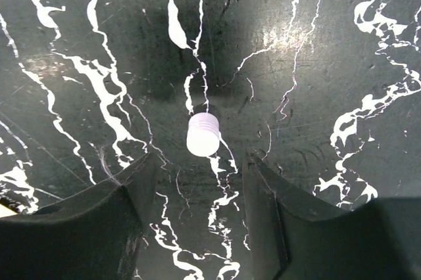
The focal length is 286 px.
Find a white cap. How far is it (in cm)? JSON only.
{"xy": [203, 134], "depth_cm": 17.2}
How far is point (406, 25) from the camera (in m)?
0.153
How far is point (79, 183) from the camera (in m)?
0.221
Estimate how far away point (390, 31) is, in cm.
15.5
